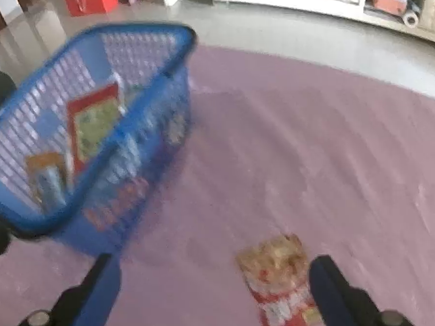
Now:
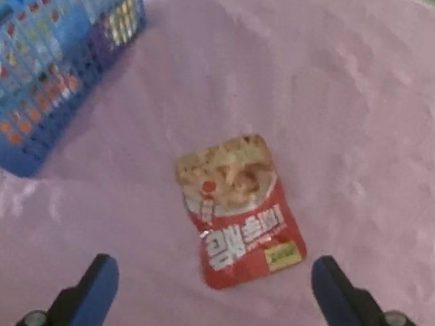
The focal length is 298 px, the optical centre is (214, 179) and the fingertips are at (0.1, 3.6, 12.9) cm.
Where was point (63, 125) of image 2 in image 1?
[136, 217]
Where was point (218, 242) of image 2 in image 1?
[273, 310]
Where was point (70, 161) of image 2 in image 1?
[150, 251]
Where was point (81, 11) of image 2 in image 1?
[155, 130]
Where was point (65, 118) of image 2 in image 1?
[138, 212]
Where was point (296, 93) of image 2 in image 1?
[318, 197]
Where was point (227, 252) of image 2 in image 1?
[279, 316]
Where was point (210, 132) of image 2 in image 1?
[259, 230]
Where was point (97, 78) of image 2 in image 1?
[159, 176]
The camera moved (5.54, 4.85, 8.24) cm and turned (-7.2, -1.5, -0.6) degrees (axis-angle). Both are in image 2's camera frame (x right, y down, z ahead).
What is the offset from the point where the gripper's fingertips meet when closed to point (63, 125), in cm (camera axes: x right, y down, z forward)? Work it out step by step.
In image 1: (136, 217)
Lens distortion: too large to triangulate
Depth by eye ≈ 22.6 cm
Right of the camera ≈ -12.8 cm
Down from the camera ≈ -4.6 cm
From the fingertips = (right, down, depth) - fingertips = (-12.8, -4.6, 22.6) - (0.1, 3.6, 12.9) = (-12.9, -8.2, 9.7) cm
Would closing now pinch that exact spot? no
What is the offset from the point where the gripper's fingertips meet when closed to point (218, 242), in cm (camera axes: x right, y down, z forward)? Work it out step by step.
In image 1: (273, 310)
Lens distortion: too large to triangulate
Depth by eye ≈ 17.3 cm
Right of the camera = (x - centre x) * depth / focal length = (218 - 214) * 17.3 / 298 = 0.2 cm
Down from the camera = (y - centre y) * depth / focal length = (242 - 179) * 17.3 / 298 = 3.7 cm
From the fingertips = (right, down, depth) - fingertips = (0.2, 3.7, 17.3) - (0.1, 3.6, 12.9) = (0.1, 0.1, 4.4) cm
Would closing now pinch that exact spot? no
